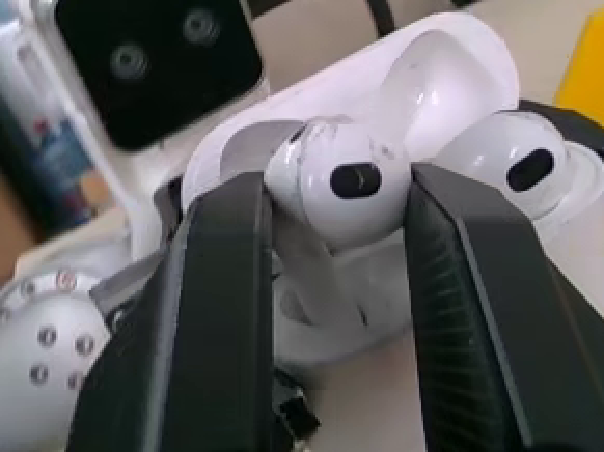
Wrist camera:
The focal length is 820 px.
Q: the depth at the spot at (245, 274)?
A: 0.073 m
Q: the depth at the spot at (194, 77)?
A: 0.185 m
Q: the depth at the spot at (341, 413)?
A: 0.121 m
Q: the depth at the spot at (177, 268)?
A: 0.074 m
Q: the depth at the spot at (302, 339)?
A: 0.112 m
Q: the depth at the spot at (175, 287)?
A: 0.072 m
